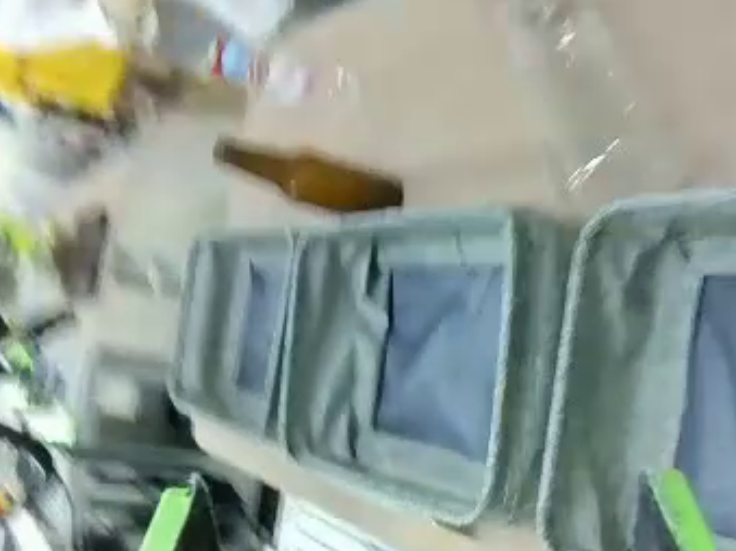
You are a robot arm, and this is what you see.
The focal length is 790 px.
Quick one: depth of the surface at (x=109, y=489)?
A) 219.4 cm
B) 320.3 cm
A
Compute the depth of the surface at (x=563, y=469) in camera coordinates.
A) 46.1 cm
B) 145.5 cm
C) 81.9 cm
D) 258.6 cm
A
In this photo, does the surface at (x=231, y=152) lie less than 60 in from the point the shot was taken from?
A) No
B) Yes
B
